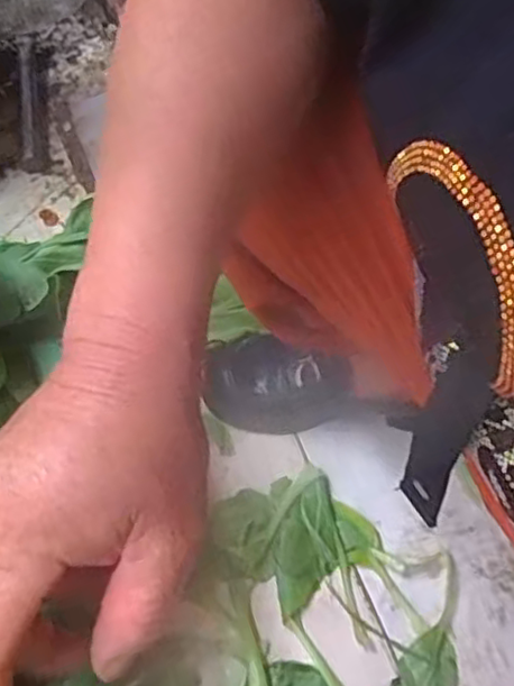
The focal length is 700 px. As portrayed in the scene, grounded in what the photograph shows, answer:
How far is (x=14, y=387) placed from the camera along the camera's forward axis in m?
0.484

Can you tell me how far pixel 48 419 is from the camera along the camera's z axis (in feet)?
0.756

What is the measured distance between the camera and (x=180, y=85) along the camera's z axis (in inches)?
10.06

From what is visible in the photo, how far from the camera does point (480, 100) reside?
20.2 centimetres

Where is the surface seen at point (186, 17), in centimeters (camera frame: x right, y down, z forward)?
(-2.8, -12.4, 25.4)

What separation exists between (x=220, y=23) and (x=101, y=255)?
0.098 metres

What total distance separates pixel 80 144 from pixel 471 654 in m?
0.705

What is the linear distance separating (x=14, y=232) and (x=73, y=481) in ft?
2.194

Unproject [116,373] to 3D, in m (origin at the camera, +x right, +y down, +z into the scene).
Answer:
(-0.050, 0.009, 0.237)

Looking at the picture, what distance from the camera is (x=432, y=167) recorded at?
0.220 meters

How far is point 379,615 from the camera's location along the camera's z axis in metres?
0.629

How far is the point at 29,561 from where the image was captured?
21.0cm

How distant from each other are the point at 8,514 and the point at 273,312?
9.82 inches

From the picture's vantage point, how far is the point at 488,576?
0.656 m

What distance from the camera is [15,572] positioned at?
8.24 inches

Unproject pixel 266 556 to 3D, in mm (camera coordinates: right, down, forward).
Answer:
(1, 183, 639)

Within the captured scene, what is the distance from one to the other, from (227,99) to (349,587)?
0.490 metres
